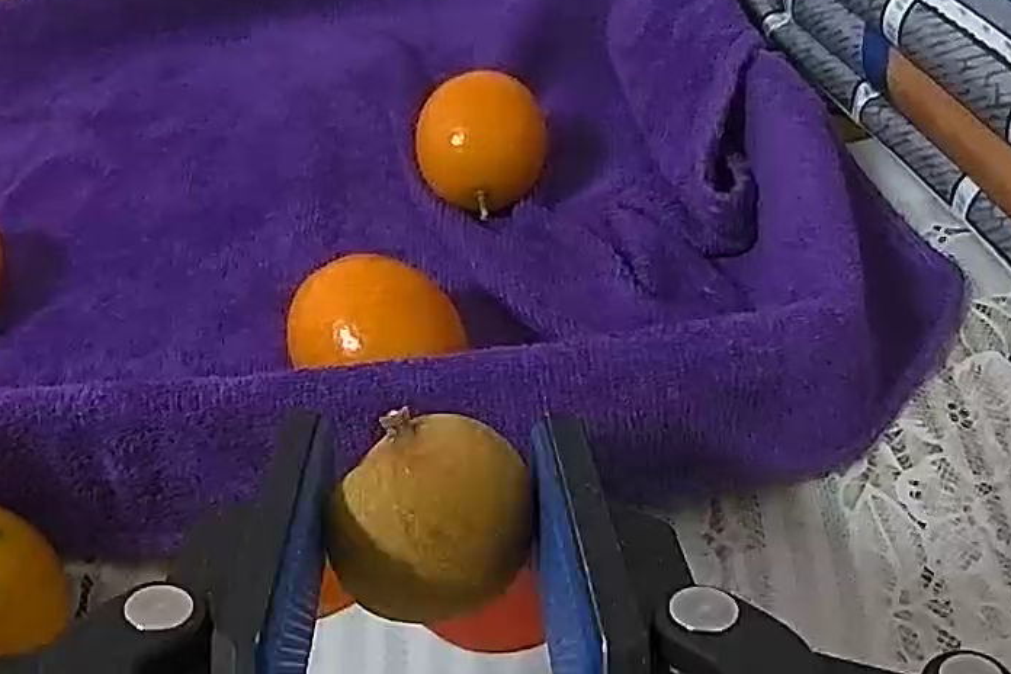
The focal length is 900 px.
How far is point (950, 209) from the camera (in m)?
0.189
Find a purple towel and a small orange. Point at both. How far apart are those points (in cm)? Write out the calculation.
Purple towel: at (176, 131), depth: about 27.6 cm
Small orange: at (360, 308), depth: about 16.3 cm
Offset in the image plane: about 8.1 cm
Depth offset = 27.6 - 16.3 = 11.3 cm
Straight-line distance = sqrt(offset in the image plane^2 + depth offset^2) = sqrt(8.1^2 + 11.3^2) = 13.9 cm
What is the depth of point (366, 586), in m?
0.101
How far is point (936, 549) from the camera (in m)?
0.132
